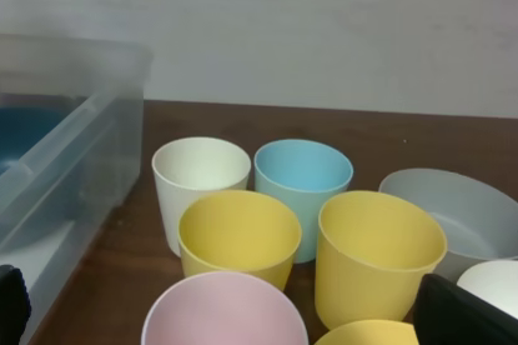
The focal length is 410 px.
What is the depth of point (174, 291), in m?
0.204
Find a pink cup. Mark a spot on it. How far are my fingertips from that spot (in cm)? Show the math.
Where the fingertips would meet: at (213, 304), depth ≈ 9.5 cm
Pink cup: at (225, 333), depth ≈ 23.0 cm
Forward = object depth − fingertip depth = 23.0 − 9.5 = 13.5 cm
Right of the fingertips ≈ 0.6 cm
Down from the fingertips ≈ 6.6 cm
Distance = √(forward² + right² + down²) = √(13.5² + 0.6² + 6.6²) = 15.0 cm
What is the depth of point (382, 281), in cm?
22.6
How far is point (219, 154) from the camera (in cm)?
34.6
